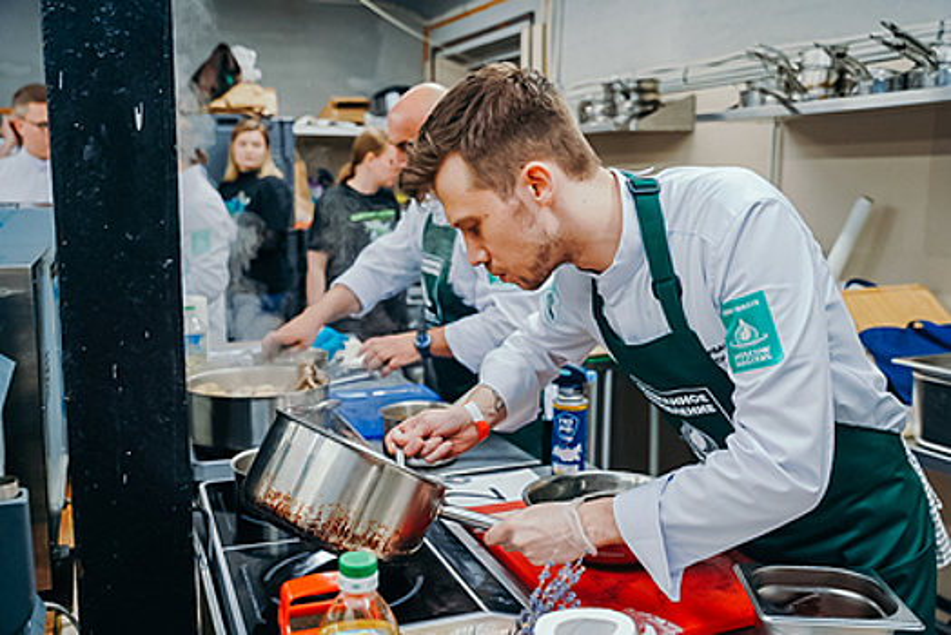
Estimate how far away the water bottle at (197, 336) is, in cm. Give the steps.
Endpoints: (195, 296), (196, 372)
True size ≈ 19.4 cm
Size in pixels = √((196 − 195)² + (372 − 296)²) = 76 px
Focal length ≈ 810 px
Distance = focal length × true size ÷ size in pixels = 810 × 19.4 ÷ 76 = 206.8 cm
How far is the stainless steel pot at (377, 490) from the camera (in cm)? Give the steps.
Endpoints: (268, 429), (488, 529)
True size ≈ 29.3 cm
Size in pixels = √((488 − 268)² + (529 − 429)²) = 242 px
Distance = focal length × true size ÷ size in pixels = 810 × 29.3 ÷ 242 = 98.1 cm
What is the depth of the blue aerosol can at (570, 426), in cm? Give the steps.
Endpoints: (572, 366), (568, 474)
True size ≈ 20.2 cm
Size in pixels = √((572 − 568)² + (474 − 366)²) = 108 px
Distance = focal length × true size ÷ size in pixels = 810 × 20.2 ÷ 108 = 151.5 cm
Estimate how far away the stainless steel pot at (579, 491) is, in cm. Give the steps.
Endpoints: (532, 481), (647, 481)
True size ≈ 18.3 cm
Size in pixels = 647 − 532 = 115 px
Distance = focal length × true size ÷ size in pixels = 810 × 18.3 ÷ 115 = 128.9 cm
